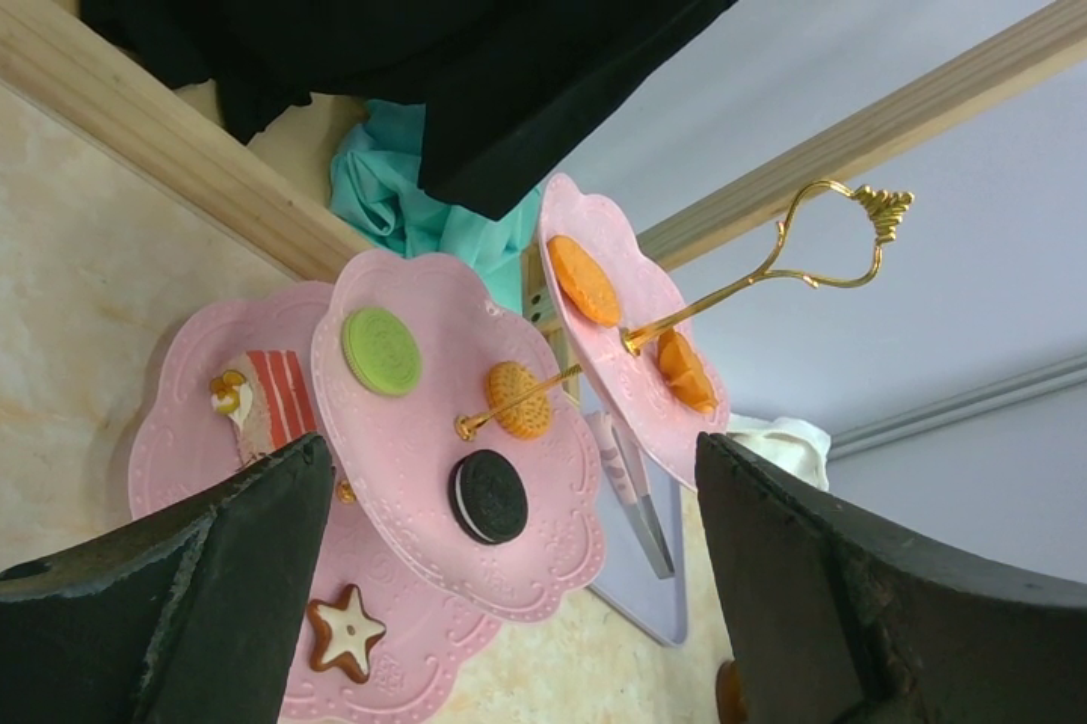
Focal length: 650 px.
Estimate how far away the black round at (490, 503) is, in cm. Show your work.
Actual size ~ 4.5 cm
Opposite edges: (466, 455), (509, 540)
Size in the image = sqrt((509 - 466)**2 + (540 - 455)**2) = 95 px
Depth = focal length * actual size / size in the image = 650 * 4.5 / 95 = 30.8 cm
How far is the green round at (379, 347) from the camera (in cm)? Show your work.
Actual size ~ 4.4 cm
Opposite edges: (360, 309), (402, 394)
Size in the image = sqrt((402 - 360)**2 + (394 - 309)**2) = 95 px
Depth = focal length * actual size / size in the image = 650 * 4.4 / 95 = 30.1 cm
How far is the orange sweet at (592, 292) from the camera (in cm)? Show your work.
Actual size ~ 4.4 cm
Opposite edges: (550, 239), (617, 323)
Size in the image = sqrt((617 - 550)**2 + (323 - 239)**2) = 107 px
Depth = focal length * actual size / size in the image = 650 * 4.4 / 107 = 26.7 cm
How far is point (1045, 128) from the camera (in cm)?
62.1
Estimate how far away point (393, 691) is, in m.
0.35
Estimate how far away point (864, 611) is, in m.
0.08
